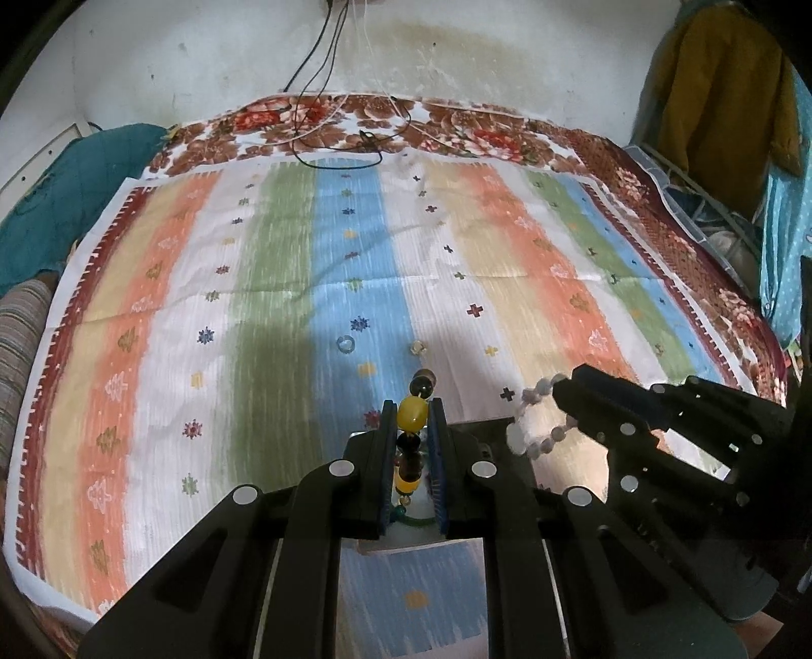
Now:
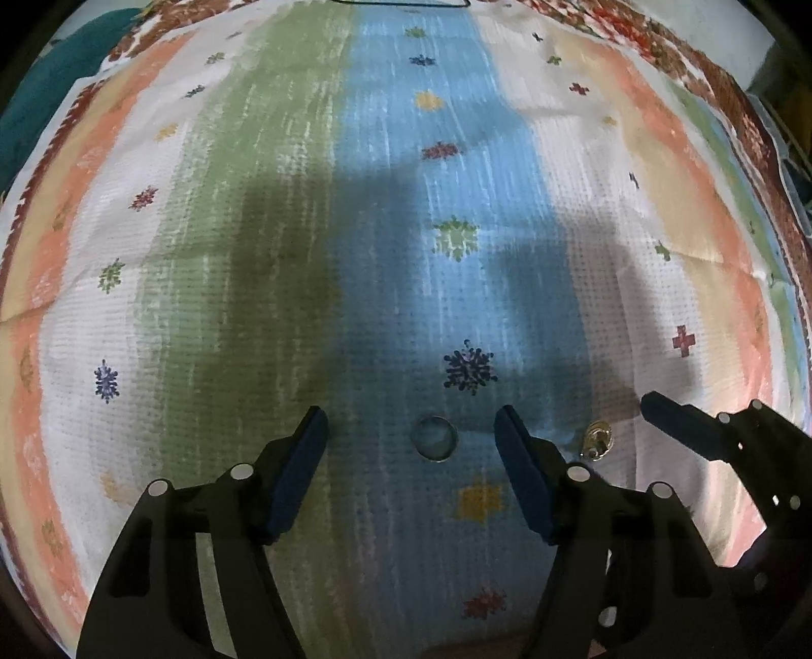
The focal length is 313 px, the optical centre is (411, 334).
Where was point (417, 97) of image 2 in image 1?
[344, 233]
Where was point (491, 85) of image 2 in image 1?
[380, 220]
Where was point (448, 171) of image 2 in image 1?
[353, 262]
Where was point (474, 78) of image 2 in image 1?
[372, 218]
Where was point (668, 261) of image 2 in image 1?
[463, 280]
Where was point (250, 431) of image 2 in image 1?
[279, 346]
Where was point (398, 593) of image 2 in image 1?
[333, 408]
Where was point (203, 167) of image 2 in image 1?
[253, 261]
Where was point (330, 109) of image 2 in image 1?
[308, 240]
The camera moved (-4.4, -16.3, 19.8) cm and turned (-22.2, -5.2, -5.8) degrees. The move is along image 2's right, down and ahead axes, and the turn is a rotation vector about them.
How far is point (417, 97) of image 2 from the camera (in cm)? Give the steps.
Same point in image 1: (344, 233)
Lens distortion: too large to triangulate
Depth by eye ≈ 16.0 cm
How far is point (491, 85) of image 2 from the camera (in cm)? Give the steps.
Same point in image 1: (380, 220)
Lens distortion: too large to triangulate
Depth by eye ≈ 17.1 cm
